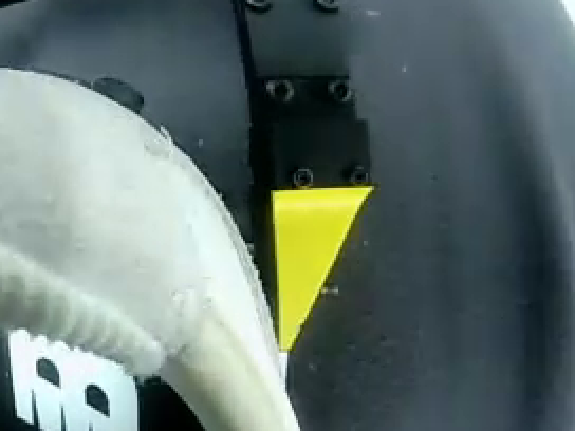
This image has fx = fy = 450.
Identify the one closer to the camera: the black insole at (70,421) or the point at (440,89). the black insole at (70,421)
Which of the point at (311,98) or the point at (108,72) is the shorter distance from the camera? the point at (311,98)
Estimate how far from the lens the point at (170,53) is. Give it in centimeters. about 14.1 centimetres
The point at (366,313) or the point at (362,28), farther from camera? the point at (362,28)
